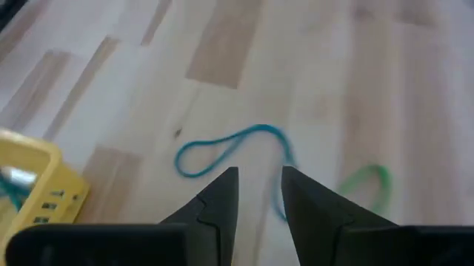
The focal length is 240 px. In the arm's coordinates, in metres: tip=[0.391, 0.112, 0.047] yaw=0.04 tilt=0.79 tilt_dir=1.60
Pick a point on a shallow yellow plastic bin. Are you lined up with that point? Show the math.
Shallow yellow plastic bin: pixel (28, 154)
Going straight down, the gripper lands at: (252, 198)
Gap right in the picture ≈ -0.123 m
Gap up in the picture ≈ 0.014 m
Picture right, in the arm's axes = (cos(yaw), sin(yaw)) = (cos(0.04), sin(0.04)) = (0.999, 0.040)
Picture up, in the arm's axes = (-sin(yaw), cos(yaw)) = (-0.040, 0.999)
Move = gap right * picture right + gap up * picture up = -0.123 * (0.999, 0.040) + 0.014 * (-0.040, 0.999) = (-0.123, 0.009) m
Target = tip + move = (0.391, 0.112) + (-0.123, 0.009) = (0.268, 0.121) m
Length of the move = sqrt((-0.123)^2 + 0.009^2) = 0.123 m
Lined up (within 0.02 m)? 0.123 >= 0.02, so no
